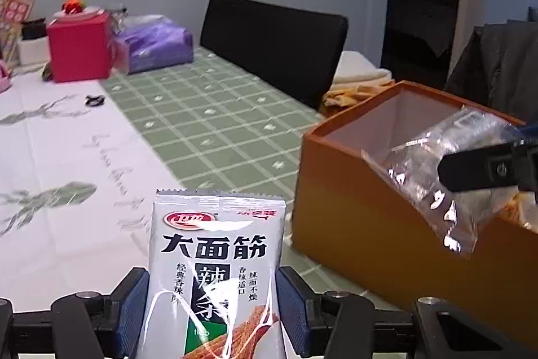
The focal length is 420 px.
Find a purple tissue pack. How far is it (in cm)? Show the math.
Pixel: (159, 43)
Edges: (117, 50), (192, 36)
Apparent span = √((192 - 117)² + (50 - 36)²) = 76 px
Actual span ≈ 15.8 cm
Depth = focal length · actual span / apparent span = 420 · 15.8 / 76 = 87.3 cm
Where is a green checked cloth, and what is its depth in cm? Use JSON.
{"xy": [221, 130], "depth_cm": 59.8}
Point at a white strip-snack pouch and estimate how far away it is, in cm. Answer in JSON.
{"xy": [212, 336], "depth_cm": 13.6}
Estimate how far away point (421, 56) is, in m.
3.148
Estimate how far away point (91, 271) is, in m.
0.355
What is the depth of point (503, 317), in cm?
24.0
